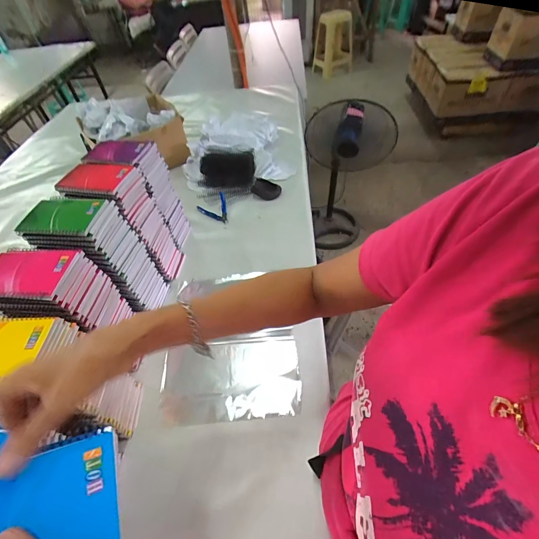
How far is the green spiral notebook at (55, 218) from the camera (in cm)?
50.2
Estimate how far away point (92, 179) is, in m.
0.57
